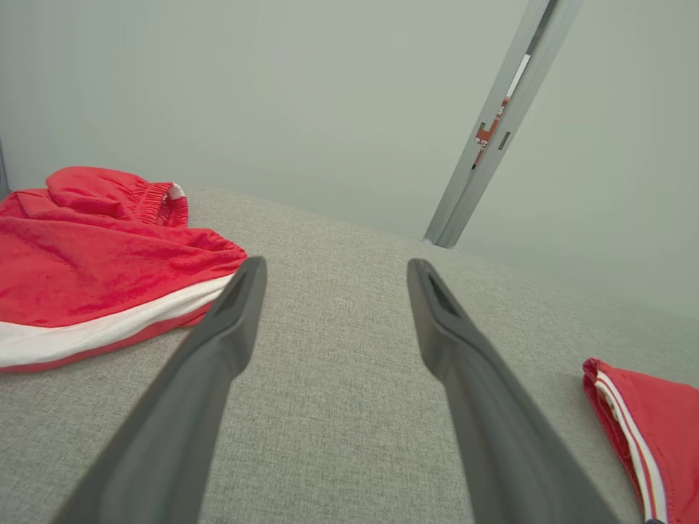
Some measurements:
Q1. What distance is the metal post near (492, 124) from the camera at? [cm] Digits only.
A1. 67.5

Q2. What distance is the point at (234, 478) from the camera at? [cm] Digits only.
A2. 17.6

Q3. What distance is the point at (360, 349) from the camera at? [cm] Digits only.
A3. 26.7

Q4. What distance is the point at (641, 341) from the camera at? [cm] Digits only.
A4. 40.8

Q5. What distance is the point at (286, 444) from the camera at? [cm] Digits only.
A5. 19.6

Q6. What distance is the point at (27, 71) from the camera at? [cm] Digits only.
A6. 63.1

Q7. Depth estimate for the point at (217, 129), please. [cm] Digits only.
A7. 68.6

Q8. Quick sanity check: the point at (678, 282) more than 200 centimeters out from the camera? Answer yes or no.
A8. no

